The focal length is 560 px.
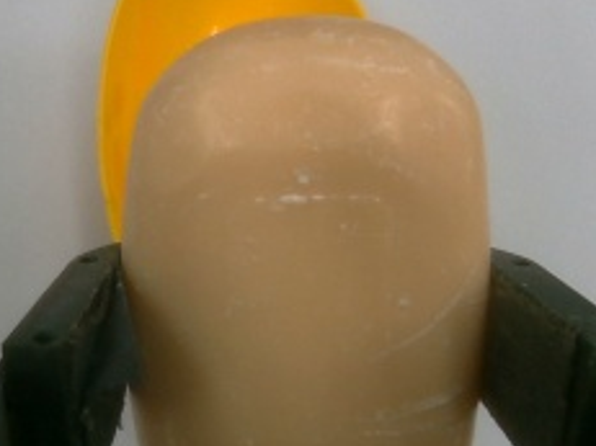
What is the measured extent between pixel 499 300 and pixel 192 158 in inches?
2.03

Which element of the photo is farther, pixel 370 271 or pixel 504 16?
pixel 504 16

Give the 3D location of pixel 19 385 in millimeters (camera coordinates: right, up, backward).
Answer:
(-34, -20, -64)

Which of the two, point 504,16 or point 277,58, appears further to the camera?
point 504,16

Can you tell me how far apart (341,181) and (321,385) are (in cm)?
2.9

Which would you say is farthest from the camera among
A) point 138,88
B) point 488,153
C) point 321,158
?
point 488,153

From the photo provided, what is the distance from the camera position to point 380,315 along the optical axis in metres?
0.080

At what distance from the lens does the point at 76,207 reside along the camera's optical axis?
7.17 inches

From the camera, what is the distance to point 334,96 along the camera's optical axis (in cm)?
7.7

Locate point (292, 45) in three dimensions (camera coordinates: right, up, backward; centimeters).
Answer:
(-0.1, 2.5, -8.0)

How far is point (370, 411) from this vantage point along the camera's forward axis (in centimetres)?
8.1

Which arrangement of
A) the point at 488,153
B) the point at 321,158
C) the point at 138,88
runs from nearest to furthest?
the point at 321,158 < the point at 138,88 < the point at 488,153

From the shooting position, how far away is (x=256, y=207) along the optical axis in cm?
7.6

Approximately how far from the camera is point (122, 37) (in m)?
0.179

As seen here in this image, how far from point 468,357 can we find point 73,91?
15.4 centimetres

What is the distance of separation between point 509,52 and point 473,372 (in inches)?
6.56

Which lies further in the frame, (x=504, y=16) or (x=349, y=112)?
(x=504, y=16)

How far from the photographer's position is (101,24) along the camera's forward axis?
0.616 feet

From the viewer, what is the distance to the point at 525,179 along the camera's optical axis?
220mm

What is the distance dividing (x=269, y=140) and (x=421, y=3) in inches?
6.45

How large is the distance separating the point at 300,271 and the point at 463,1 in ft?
0.587

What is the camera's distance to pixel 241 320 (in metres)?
0.078

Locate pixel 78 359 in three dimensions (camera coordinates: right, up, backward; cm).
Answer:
(-2.8, -1.7, -6.8)
